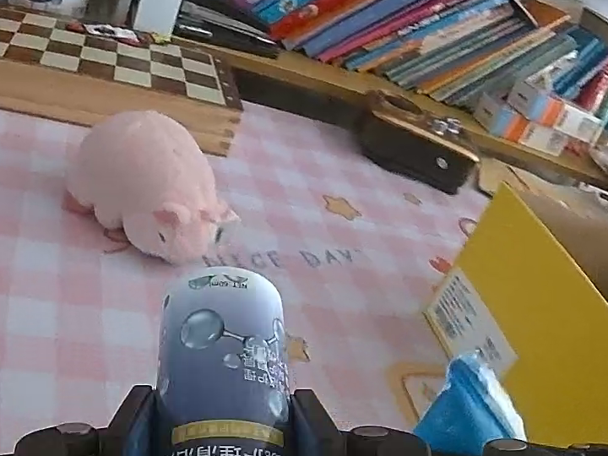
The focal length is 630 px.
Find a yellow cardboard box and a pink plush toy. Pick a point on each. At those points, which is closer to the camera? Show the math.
Yellow cardboard box: at (605, 333), depth: about 29.9 cm
Pink plush toy: at (141, 174), depth: about 37.2 cm
Compare the depths: 29.9 < 37.2
Closer: yellow cardboard box
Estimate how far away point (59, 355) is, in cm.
31.9
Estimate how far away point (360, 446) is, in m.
0.10
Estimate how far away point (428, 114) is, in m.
0.66
